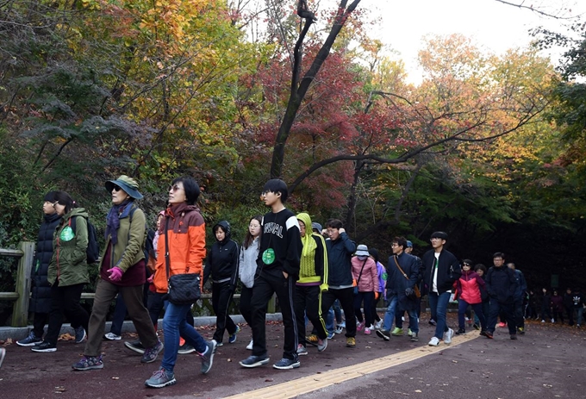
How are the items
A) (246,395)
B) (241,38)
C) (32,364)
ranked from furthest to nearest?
1. (241,38)
2. (32,364)
3. (246,395)

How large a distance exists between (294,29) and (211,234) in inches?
377

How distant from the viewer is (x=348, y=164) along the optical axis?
19.3 m

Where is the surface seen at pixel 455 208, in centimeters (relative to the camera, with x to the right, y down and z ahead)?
(788, 46, 2930)

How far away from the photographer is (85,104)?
38.6 ft

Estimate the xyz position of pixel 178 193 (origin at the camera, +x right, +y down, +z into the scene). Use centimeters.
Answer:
(-113, -6, 598)

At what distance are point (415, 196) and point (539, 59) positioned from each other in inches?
531

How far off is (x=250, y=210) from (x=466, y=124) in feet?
22.1

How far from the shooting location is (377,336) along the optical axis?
38.4 ft

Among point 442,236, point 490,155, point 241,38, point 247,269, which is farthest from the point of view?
point 490,155

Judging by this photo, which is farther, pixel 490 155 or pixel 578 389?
pixel 490 155

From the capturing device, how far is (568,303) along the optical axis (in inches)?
1181

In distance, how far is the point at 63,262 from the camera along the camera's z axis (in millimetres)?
7352

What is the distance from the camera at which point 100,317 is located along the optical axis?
6.18 m

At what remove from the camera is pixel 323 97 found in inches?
696

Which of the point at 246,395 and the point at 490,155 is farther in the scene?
the point at 490,155

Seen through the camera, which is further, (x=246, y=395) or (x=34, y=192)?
(x=34, y=192)

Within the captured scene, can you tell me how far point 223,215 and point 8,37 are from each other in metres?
6.76

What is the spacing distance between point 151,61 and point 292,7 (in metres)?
4.43

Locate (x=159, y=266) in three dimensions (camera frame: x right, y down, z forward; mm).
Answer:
(-1339, 676, 6074)

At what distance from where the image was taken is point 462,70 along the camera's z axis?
30844 millimetres

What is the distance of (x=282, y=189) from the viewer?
6855 millimetres

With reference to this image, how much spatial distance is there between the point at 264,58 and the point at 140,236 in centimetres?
1125
